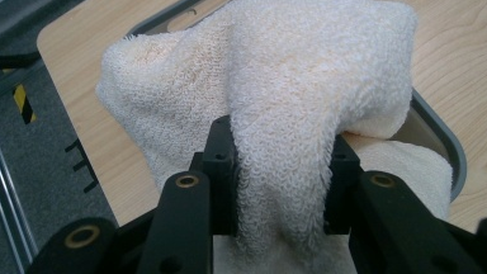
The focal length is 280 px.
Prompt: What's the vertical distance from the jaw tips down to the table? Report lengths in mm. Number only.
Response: 190

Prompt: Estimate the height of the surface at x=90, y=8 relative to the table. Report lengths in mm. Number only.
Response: 0

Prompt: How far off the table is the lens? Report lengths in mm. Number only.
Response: 302

